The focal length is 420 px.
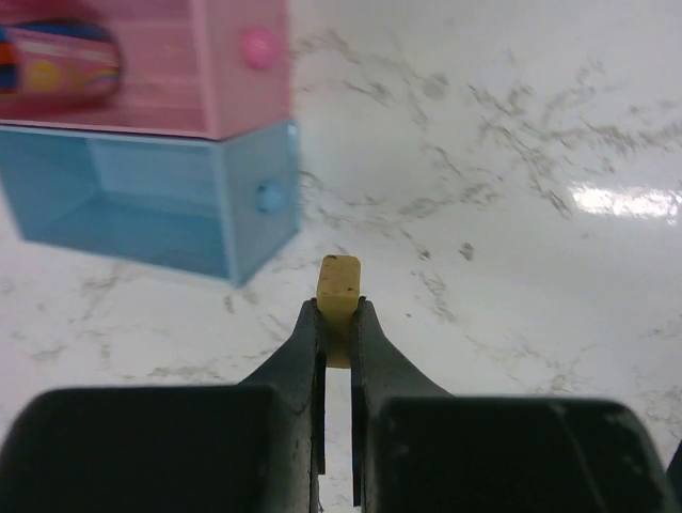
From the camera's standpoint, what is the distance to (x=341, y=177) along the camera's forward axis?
0.834 feet

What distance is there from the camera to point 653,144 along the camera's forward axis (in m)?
0.194

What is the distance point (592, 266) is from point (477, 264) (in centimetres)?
6.0

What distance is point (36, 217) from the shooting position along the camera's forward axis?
27.4 cm

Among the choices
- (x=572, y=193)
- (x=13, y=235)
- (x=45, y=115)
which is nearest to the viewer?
(x=572, y=193)

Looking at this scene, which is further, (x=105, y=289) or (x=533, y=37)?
(x=105, y=289)

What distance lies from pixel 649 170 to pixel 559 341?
105mm

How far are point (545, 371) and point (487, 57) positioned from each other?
185 millimetres

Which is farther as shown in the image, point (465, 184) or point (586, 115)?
point (465, 184)

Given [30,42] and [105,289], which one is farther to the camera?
[105,289]

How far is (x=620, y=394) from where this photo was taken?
0.245 metres

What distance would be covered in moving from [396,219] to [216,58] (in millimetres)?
130

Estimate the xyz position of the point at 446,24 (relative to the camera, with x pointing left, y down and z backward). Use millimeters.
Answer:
(-52, -115, -205)

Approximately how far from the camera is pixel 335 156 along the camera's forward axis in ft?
0.821

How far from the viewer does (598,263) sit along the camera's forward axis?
0.222 metres

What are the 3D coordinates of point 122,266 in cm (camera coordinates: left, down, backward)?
(18.3, 0.8, -35.1)

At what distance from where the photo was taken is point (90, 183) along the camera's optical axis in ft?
1.014

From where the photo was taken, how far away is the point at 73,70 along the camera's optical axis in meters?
0.238

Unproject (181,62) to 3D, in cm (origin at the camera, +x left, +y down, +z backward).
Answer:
(9.8, -12.0, -25.9)

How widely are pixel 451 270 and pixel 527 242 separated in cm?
4.6

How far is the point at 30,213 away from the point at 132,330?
0.144 m

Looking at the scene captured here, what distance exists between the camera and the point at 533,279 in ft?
0.779

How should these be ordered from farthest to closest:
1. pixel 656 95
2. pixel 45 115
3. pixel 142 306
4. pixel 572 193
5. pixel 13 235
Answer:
pixel 13 235 > pixel 142 306 > pixel 45 115 > pixel 572 193 > pixel 656 95
